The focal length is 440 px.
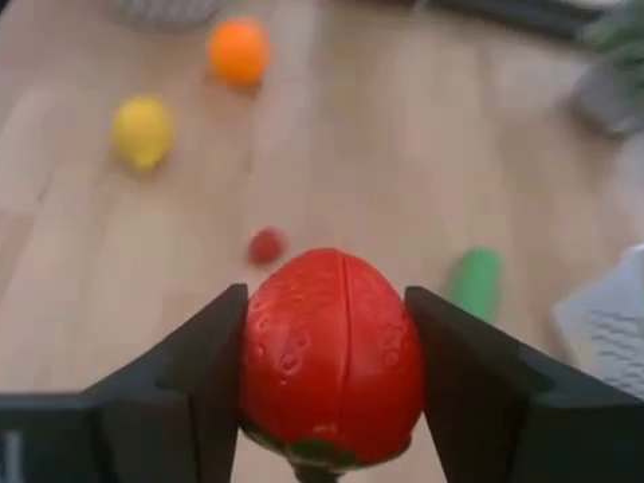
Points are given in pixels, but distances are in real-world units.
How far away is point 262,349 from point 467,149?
400mm

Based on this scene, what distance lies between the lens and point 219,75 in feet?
1.25

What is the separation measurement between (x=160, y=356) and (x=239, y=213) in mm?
271

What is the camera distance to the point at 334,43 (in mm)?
458

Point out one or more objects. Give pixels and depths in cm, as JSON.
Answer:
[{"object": "red strawberry", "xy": [330, 352], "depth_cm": 8.1}]

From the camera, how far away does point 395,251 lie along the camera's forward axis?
0.36m

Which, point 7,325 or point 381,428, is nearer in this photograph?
point 381,428

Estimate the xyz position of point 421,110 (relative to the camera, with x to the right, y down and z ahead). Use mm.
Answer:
(100, -132, 445)

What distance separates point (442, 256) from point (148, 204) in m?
0.24

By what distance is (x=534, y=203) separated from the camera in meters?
0.43

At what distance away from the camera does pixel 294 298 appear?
0.09 m

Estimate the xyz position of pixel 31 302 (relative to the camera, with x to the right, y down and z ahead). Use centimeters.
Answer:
(-18.3, 3.9, 26.0)

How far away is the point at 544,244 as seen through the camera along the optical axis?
405 mm

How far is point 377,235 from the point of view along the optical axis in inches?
14.11

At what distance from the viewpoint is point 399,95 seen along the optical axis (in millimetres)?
446

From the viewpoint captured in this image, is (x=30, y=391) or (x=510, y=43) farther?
(x=510, y=43)

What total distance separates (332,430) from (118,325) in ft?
0.76

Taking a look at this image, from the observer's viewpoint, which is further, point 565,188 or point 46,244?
point 565,188
